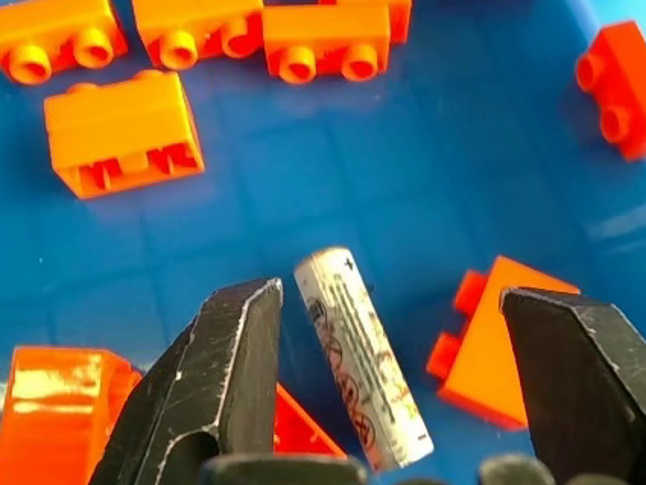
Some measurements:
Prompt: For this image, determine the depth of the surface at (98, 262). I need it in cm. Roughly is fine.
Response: Looks like 14 cm.

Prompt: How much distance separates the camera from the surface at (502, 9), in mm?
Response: The depth is 173 mm.

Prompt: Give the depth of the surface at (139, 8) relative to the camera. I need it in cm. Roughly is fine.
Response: About 15 cm.

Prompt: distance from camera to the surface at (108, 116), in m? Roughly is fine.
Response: Its depth is about 0.14 m.

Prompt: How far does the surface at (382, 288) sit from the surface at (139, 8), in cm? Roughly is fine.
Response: Best guess: 9 cm.

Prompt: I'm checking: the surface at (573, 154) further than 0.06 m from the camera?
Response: Yes.

